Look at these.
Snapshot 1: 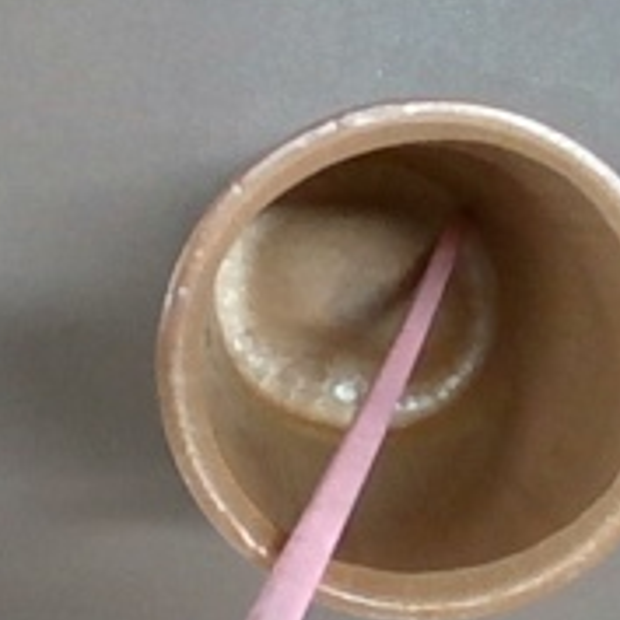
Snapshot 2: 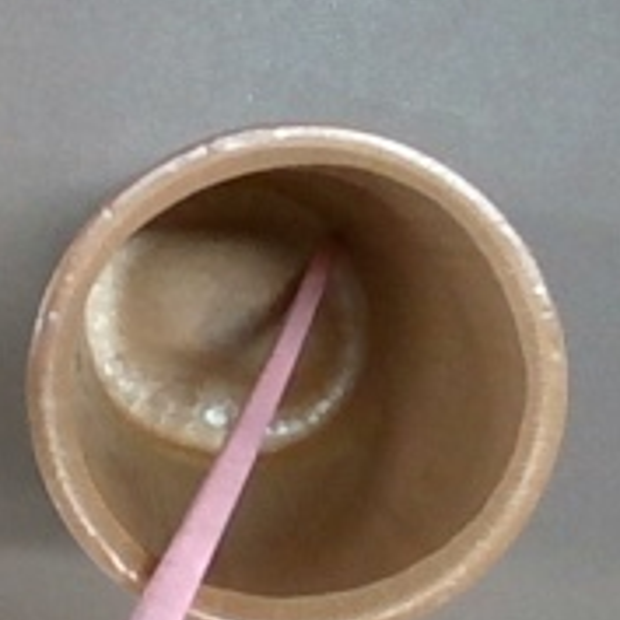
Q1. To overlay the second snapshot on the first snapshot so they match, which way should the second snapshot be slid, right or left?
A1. right

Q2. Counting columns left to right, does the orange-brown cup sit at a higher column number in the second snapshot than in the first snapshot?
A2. no

